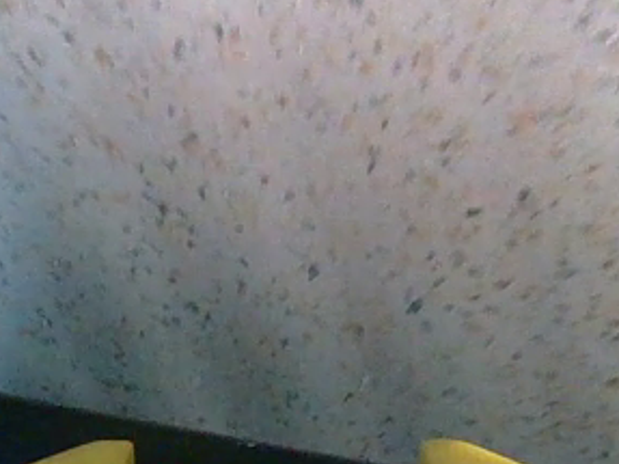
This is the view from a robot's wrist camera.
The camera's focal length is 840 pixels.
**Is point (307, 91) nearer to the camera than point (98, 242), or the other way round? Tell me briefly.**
point (307, 91)

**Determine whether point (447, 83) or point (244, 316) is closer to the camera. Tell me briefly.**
Point (447, 83) is closer to the camera.

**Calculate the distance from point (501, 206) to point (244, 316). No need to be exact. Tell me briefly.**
Around 7 cm, point to point.

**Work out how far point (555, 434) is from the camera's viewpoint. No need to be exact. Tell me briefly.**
About 22 cm.

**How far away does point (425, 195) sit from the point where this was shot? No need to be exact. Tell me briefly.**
20 cm, roughly.

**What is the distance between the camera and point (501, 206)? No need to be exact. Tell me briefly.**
19 cm, roughly.

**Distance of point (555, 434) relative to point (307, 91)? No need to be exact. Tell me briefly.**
I get 11 cm.

